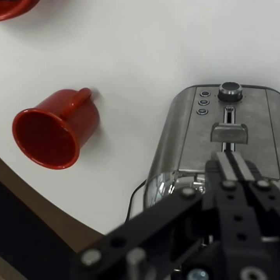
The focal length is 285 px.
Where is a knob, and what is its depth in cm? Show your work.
Position in the image: (230, 91)
Edges: (218, 92), (241, 92)
Size in the image = 241 − 218 = 23 px
True size ≈ 2.5 cm
Distance from the camera = focal length × true size / size in the image = 285 × 2.5 / 23 = 31.0 cm
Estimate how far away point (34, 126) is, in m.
0.39
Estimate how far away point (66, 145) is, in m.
0.41
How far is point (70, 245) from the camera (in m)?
0.93
